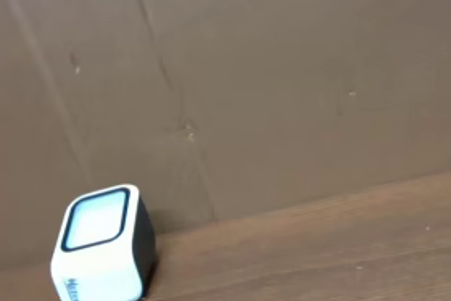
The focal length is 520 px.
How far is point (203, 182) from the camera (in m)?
0.65
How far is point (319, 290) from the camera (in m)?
0.47
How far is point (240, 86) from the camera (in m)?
0.59
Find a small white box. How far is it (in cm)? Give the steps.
Pixel: (102, 259)
Edge pixels: (53, 262), (154, 236)
Span in the image = √((154 - 53)² + (262 - 236)²) = 104 px
Physical span ≈ 11.1 cm
Depth = focal length × physical span / span in the image = 520 × 11.1 / 104 = 55.5 cm
